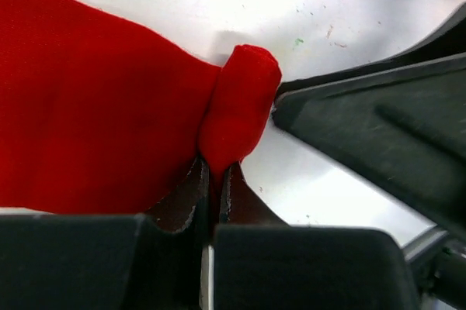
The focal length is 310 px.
If the gripper must move away from the red sock at (79, 110), should it shift left or right in this view?
right
Would a gripper starting at the left edge of the image have less or more risk of hitting the red sock at (79, 110) than one at the right edge?
more
